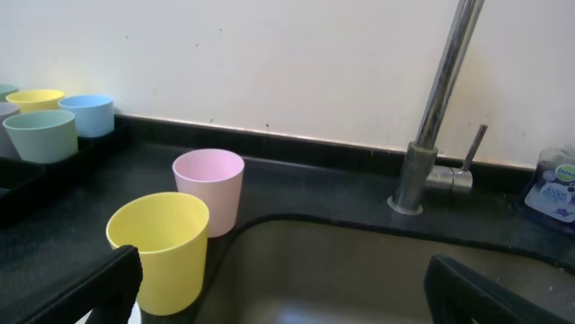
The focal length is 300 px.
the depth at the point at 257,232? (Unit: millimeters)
About 355 mm from the camera.
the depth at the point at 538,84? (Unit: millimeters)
About 418 mm from the camera.
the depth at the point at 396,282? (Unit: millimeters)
About 309 mm from the camera.
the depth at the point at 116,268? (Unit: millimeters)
About 84 mm from the camera.
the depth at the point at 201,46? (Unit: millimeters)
About 458 mm from the camera.
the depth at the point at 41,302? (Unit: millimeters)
About 64 mm from the camera.
